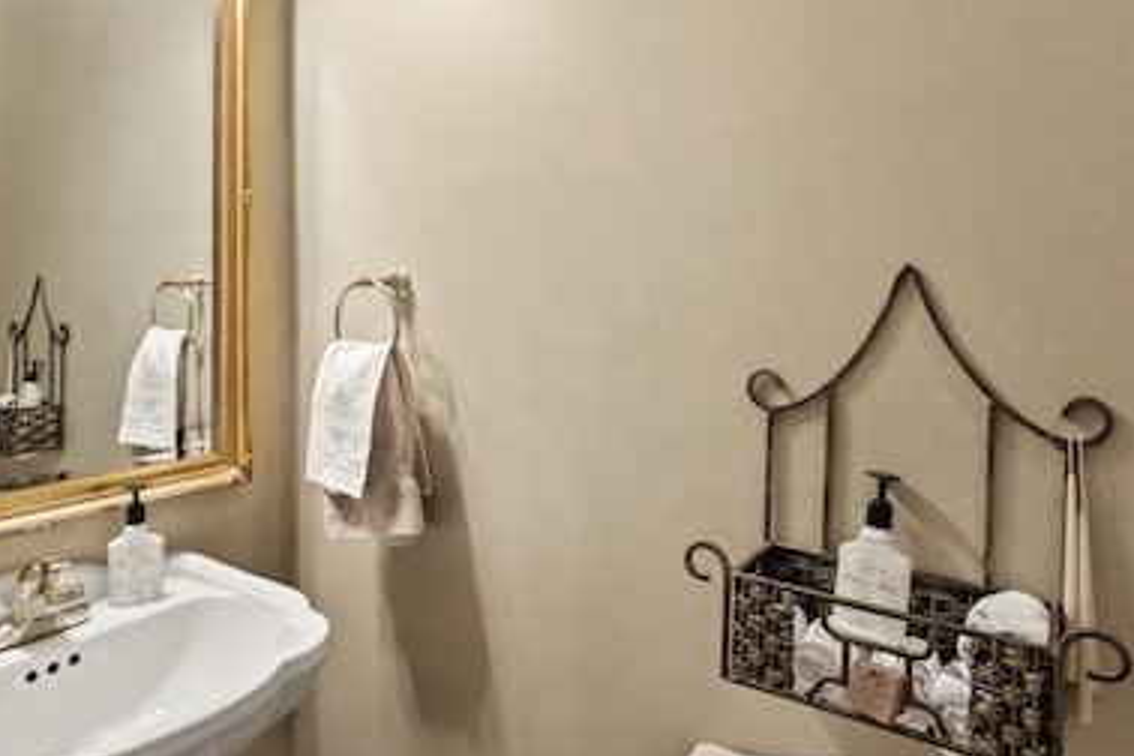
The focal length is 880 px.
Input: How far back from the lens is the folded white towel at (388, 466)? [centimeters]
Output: 136.0 centimeters
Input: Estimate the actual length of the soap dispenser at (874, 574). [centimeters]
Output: 18.1 centimeters
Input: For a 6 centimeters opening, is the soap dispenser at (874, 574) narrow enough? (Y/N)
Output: N
